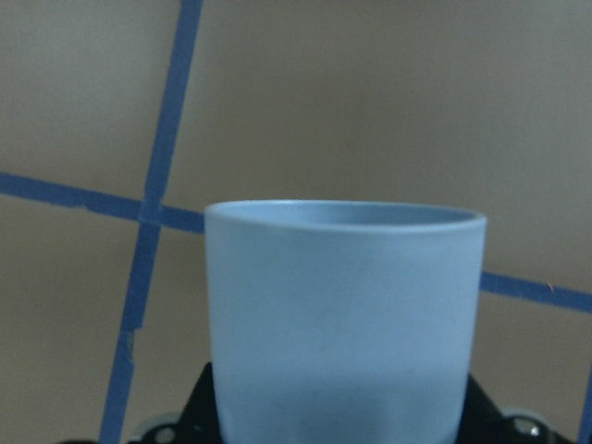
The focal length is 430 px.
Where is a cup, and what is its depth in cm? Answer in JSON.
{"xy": [342, 301], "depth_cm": 10.0}
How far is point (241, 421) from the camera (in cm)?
11.5
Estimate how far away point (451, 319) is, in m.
0.137
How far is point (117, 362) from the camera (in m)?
0.203
